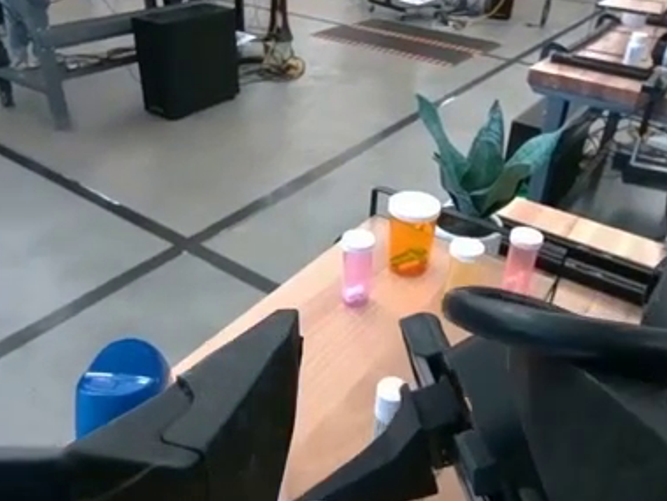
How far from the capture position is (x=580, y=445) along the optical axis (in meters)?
0.08

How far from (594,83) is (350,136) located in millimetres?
1853

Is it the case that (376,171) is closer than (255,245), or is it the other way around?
(255,245)

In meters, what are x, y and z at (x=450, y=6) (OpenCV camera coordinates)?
(1.192, -2.494, 5.693)

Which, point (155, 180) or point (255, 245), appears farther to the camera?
point (155, 180)

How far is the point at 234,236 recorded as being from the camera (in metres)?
2.42

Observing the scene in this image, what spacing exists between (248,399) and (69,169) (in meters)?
3.11

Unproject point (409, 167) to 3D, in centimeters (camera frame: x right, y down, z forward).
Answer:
(41.2, -44.5, 304.4)

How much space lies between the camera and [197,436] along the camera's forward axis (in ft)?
0.20

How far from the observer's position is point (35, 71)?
3.33 metres

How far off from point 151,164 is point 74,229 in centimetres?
66.1

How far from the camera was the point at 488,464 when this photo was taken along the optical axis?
0.22 meters

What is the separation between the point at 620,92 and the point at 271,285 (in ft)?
4.38

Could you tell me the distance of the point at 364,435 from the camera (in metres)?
0.37

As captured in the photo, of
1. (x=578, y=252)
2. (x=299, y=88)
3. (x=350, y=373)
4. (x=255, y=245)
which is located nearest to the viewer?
(x=350, y=373)

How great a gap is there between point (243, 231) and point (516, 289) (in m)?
2.04

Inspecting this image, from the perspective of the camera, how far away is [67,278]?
214.9 cm

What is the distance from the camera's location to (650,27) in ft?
5.98

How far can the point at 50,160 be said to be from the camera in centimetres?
295.1

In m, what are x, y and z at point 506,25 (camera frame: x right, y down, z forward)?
(1.743, -2.268, 5.595)

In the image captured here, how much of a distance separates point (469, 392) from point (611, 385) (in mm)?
163

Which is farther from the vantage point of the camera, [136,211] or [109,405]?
[136,211]

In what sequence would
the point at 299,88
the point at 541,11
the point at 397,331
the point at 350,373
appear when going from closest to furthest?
the point at 350,373, the point at 397,331, the point at 299,88, the point at 541,11
